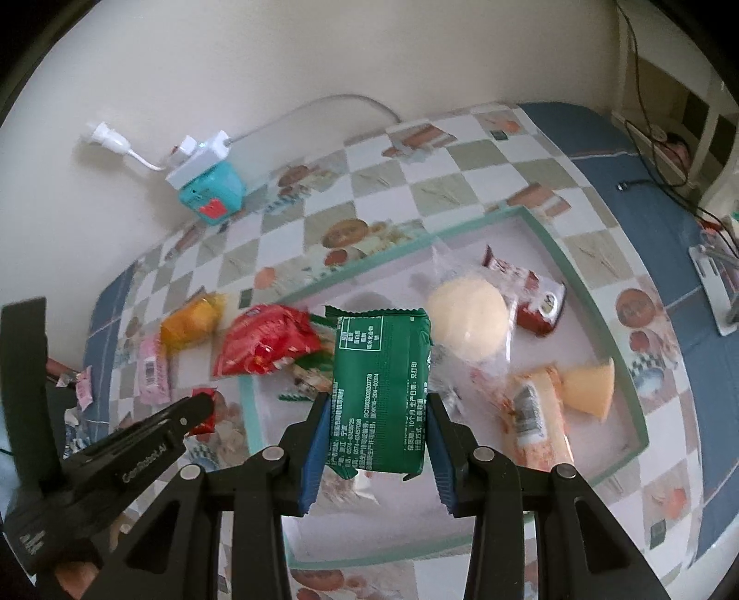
Q: Hey, which is nearer the camera, the red bag at pixel (266, 346) or the round bun at pixel (467, 319)?
(A) the round bun
(B) the red bag
A: A
Q: Is it the case that the tray at pixel (594, 460) is closer to the camera than the green snack pack at pixel (380, 393)?
(A) Yes
(B) No
A: B
Q: Determine whether point (162, 289) is positioned farther from the camera than point (322, 273).
(A) No
(B) Yes
A: B
Q: Estimate how far from the lens point (373, 176) is.
(A) 15.3 centimetres
(B) 67.9 centimetres
(C) 32.2 centimetres
(D) 7.2 centimetres
A: C
Q: Need depth of point (500, 413) from the camera.
(A) 18.3 centimetres
(B) 9.8 centimetres
(C) 2.8 centimetres
(D) 5.2 centimetres
A: A
Q: How far off is point (214, 127) from whoever took this picture?
(A) 63.9 centimetres
(B) 20.0 centimetres
(C) 29.5 centimetres
(D) 43.4 centimetres
A: C
